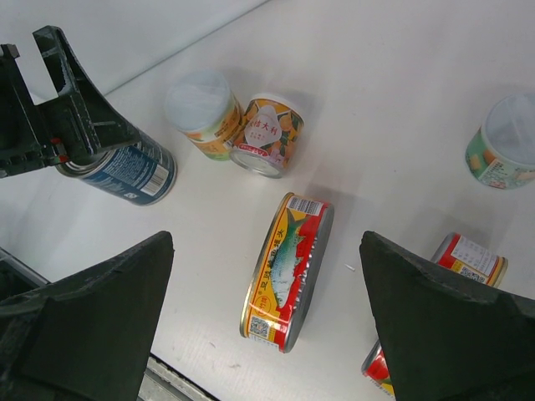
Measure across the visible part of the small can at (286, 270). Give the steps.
Real size: about 13.4 cm
Edges: (265, 343), (308, 198)
Size in pixels = sqrt((308 - 265)^2 + (343 - 198)^2) = 151 px
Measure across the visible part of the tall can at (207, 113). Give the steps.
Real size: about 6.6 cm
Edges: (187, 136), (230, 89)
Size in pixels = sqrt((230 - 187)^2 + (136 - 89)^2) = 64 px
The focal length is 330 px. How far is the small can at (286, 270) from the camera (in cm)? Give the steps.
Depth = focal length * real size / size in pixels = 330 * 13.4 / 151 = 29.3 cm
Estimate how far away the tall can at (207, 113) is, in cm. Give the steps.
Depth = focal length * real size / size in pixels = 330 * 6.6 / 64 = 34.0 cm
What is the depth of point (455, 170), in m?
0.332
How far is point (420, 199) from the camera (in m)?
0.334
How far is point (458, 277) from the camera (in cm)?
9.0
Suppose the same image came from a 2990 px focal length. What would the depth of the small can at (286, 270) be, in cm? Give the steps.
Depth = focal length * real size / size in pixels = 2990 * 13.4 / 151 = 265.3 cm
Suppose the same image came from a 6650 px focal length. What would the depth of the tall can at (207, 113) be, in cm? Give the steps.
Depth = focal length * real size / size in pixels = 6650 * 6.6 / 64 = 685.8 cm
